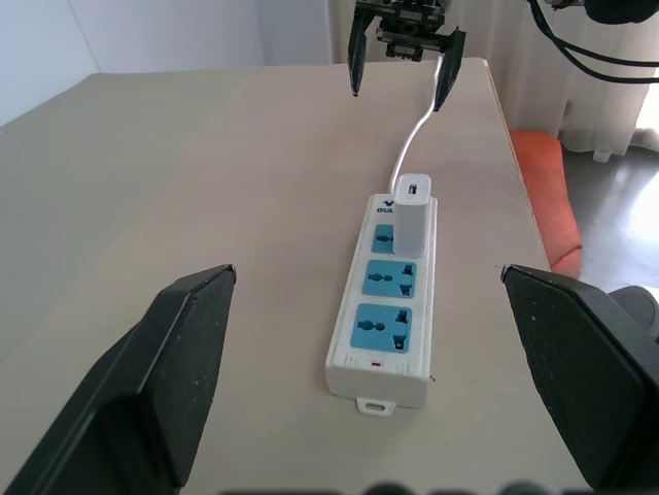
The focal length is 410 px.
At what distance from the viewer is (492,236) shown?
344 mm

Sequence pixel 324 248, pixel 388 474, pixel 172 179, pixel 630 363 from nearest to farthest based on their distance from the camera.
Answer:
pixel 630 363, pixel 388 474, pixel 324 248, pixel 172 179

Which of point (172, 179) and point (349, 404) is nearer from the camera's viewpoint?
point (349, 404)

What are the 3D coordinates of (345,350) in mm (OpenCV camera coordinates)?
(9, 57, 234)

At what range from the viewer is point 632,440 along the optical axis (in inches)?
2.40

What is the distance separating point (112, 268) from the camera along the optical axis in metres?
0.373

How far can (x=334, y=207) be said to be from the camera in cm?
40.0

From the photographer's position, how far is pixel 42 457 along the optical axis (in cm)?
5.3

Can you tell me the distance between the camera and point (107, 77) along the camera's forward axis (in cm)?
85.1

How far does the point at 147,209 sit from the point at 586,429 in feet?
1.469

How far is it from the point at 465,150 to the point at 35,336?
448 mm

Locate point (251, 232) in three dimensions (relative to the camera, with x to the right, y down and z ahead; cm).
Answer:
(-7.3, -1.6, 38.5)

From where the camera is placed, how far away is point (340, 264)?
0.338 m

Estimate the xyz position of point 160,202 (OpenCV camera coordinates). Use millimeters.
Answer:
(-187, -52, 448)

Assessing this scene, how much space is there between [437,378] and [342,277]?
11.0 centimetres

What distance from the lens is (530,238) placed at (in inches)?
13.27

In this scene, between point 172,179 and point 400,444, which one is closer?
point 400,444

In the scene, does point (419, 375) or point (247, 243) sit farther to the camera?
point (247, 243)

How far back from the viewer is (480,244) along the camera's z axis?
1.110ft

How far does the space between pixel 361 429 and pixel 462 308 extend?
113 mm

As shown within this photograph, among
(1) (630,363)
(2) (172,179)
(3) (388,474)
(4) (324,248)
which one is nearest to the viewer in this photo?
(1) (630,363)

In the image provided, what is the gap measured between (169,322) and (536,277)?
75mm

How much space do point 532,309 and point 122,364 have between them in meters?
0.081
